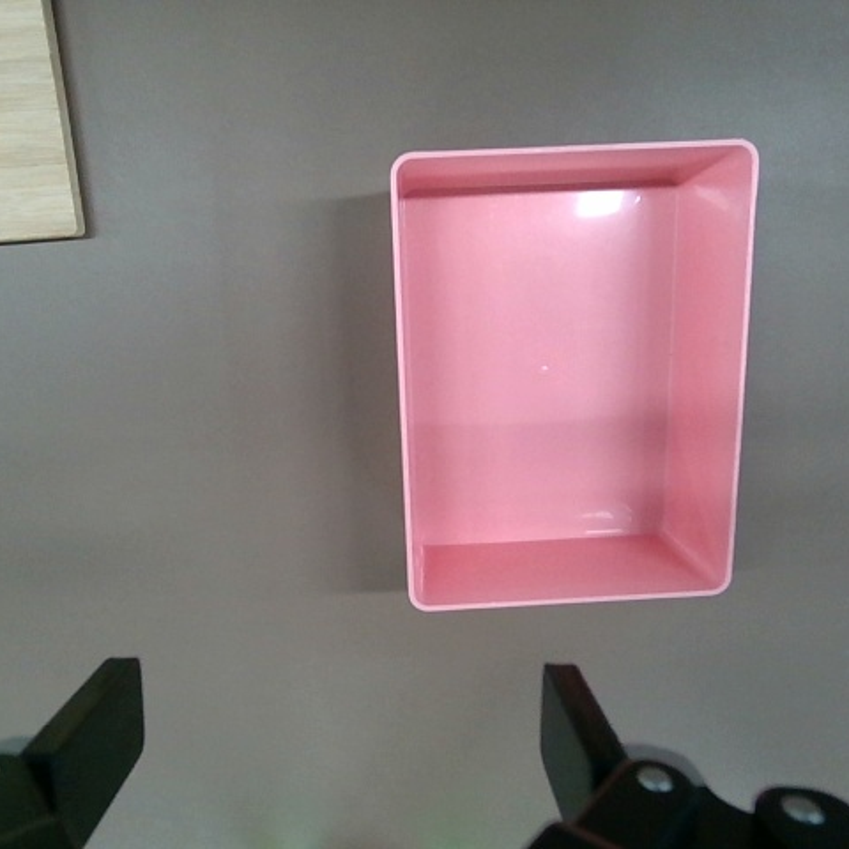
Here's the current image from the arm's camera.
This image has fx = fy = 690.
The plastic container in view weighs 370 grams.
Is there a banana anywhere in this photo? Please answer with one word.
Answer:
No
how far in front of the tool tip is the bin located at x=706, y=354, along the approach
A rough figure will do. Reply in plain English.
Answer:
Still 361 mm.
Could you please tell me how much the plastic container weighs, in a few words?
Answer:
370 grams
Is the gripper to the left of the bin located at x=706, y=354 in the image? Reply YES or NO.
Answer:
YES
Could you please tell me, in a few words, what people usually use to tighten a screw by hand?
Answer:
A screwdriver
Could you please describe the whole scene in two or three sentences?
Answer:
An empty pink rectangular container with rounded corners sits on a plain grey surface, seen from above. Part of a flat, light wooden piece shows in the top left corner. Two dark gripper fingers reach in from the bottom edge of the view.
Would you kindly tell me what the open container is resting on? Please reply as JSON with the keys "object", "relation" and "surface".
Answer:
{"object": "pink container", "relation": "on", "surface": "grey surface"}
